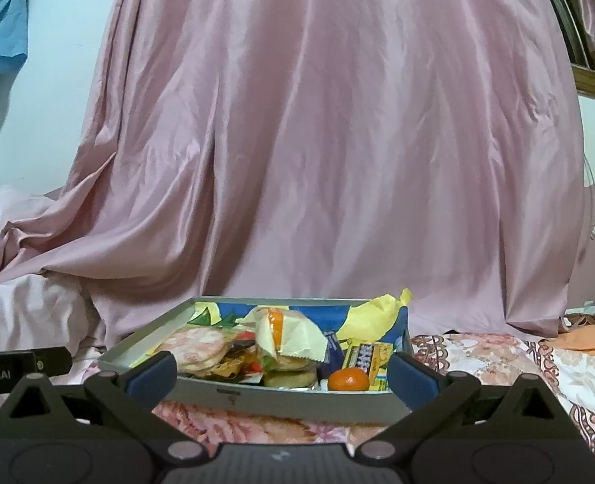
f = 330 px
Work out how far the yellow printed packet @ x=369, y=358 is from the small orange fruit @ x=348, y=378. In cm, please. About 7.6 centimetres.
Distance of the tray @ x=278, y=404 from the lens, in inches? About 10.6 inches.
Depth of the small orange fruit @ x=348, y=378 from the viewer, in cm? About 26.1 centimetres.
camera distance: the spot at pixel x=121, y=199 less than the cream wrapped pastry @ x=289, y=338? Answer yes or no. No.
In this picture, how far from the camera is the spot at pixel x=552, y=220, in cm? About 49.4 centimetres.
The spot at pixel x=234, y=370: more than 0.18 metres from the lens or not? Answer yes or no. Yes.
